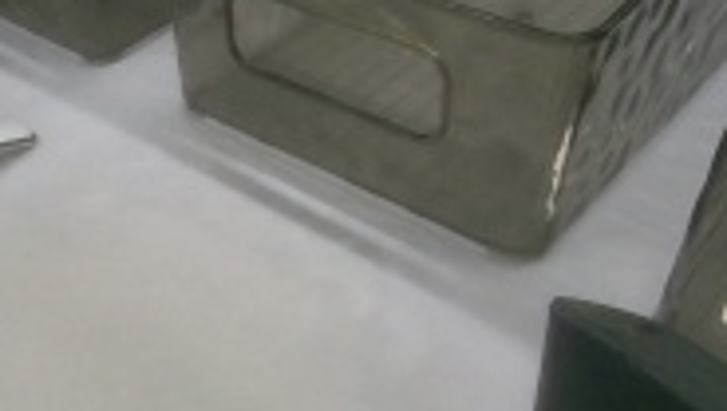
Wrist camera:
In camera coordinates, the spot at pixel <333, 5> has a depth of 26.2cm.
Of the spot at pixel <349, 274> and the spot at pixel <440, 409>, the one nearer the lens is the spot at pixel <440, 409>.
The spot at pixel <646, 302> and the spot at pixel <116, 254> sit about 15.9cm from each other.
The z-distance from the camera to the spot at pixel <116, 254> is 27.2cm.
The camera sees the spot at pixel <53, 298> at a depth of 25.6cm.
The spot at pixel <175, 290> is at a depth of 26.2cm.
